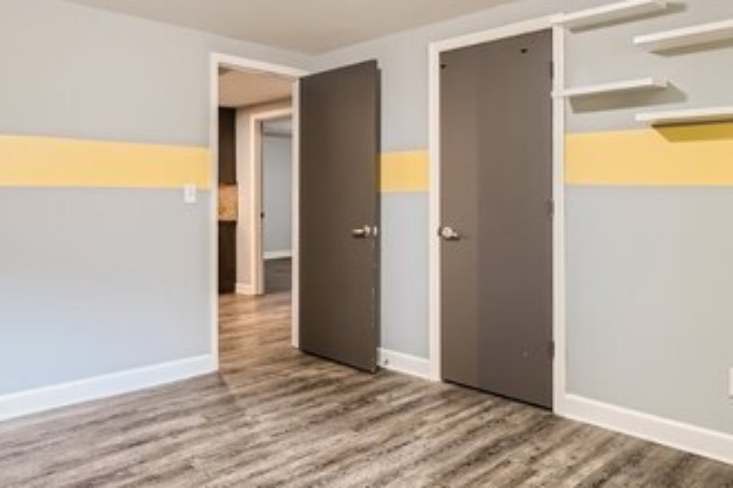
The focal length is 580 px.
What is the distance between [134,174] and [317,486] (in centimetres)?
220

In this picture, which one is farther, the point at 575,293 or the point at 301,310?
the point at 301,310

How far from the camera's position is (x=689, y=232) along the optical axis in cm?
299

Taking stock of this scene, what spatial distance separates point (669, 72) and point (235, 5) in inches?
92.8

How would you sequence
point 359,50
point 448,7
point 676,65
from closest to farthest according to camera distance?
point 676,65, point 448,7, point 359,50

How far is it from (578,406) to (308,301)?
2.07 meters

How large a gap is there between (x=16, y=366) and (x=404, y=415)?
86.1 inches

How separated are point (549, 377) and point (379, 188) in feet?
5.42

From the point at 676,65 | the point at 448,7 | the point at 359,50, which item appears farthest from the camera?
the point at 359,50

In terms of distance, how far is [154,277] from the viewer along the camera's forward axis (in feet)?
12.2

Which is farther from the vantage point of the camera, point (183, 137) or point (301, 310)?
point (301, 310)

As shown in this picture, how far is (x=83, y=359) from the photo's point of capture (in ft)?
11.1

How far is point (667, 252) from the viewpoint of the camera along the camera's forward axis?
3.07 metres

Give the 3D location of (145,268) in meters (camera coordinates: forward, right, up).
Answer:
(3.66, -1.44, -0.15)

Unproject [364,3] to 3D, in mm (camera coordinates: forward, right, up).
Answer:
(3409, -29, 1438)

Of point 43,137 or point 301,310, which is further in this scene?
point 301,310

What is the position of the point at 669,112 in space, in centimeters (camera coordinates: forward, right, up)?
(283, 138, 62)

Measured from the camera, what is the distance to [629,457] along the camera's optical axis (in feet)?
9.66

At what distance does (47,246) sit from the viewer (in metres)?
3.19

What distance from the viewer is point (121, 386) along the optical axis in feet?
11.6

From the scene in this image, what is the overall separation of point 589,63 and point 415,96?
1176 millimetres

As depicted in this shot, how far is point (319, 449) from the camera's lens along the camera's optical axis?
289cm

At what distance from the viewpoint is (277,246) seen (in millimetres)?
10594
